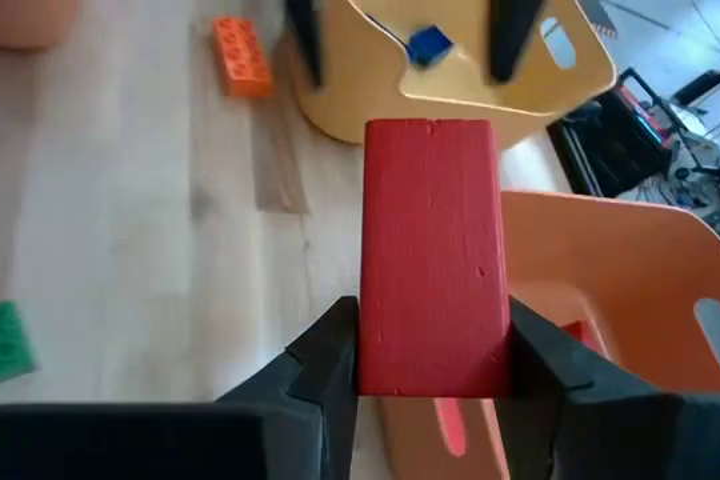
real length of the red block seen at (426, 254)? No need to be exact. ~6 cm
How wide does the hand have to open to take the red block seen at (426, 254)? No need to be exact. ~3 cm
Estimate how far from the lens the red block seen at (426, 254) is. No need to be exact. ~9 cm
